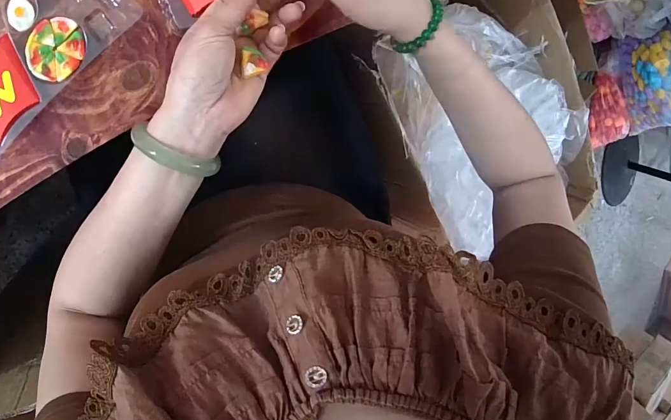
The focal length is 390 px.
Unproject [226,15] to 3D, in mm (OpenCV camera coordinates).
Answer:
(-71, -131, 234)

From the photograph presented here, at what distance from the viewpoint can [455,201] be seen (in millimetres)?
618

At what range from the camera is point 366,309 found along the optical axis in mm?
220

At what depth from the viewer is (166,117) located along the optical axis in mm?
242

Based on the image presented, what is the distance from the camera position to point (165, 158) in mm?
257

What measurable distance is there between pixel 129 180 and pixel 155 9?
0.16 meters

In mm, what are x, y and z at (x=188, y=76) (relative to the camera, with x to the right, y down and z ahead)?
(-95, -88, 233)

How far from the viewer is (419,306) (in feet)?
0.74

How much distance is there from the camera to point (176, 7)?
276 millimetres

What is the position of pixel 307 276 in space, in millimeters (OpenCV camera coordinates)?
(-16, 39, 227)

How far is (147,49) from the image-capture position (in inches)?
11.59

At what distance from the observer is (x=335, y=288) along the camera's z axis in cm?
22.4

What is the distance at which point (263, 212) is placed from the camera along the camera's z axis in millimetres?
423
